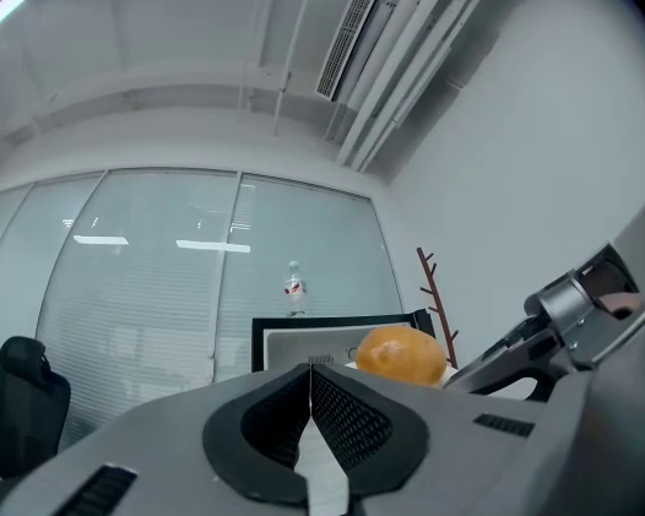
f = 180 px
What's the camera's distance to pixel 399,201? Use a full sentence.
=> As far as I can tell, pixel 399,201 is 1.562 m from the camera.
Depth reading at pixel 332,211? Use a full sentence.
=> The camera is separated from pixel 332,211 by 1.277 m.
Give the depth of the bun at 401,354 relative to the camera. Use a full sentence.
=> As far as I can tell, the bun at 401,354 is 0.148 m from the camera.
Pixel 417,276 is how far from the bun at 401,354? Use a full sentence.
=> The actual distance between the bun at 401,354 and pixel 417,276 is close to 1.250 m.
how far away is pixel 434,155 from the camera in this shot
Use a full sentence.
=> In camera coordinates, pixel 434,155 has a depth of 1.205 m.
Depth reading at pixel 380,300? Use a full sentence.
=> The distance between the lens and pixel 380,300 is 1.058 m.
